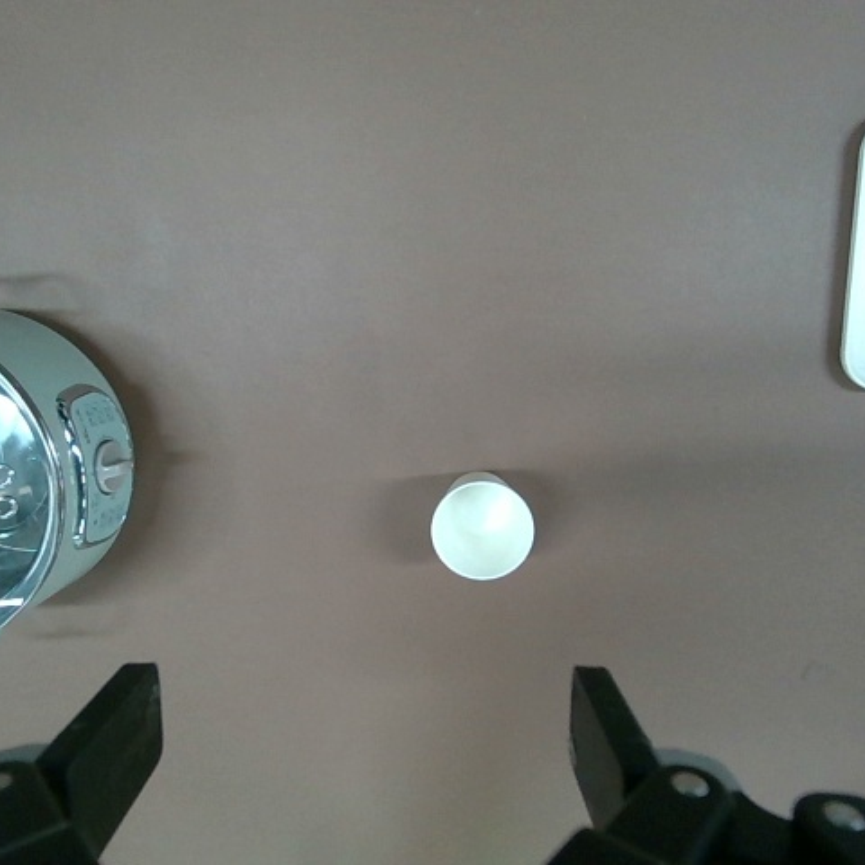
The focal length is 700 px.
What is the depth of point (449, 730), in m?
0.643
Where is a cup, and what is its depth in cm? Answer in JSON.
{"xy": [482, 521], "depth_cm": 51.7}
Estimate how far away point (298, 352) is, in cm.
58.9
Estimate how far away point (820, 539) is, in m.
0.603
